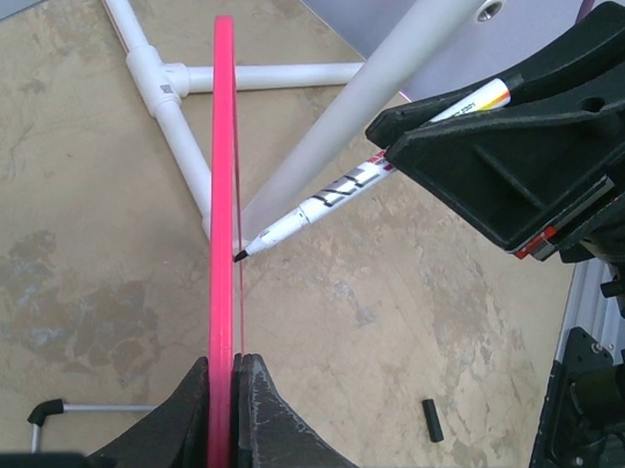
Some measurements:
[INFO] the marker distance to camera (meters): 0.194
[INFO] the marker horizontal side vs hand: right
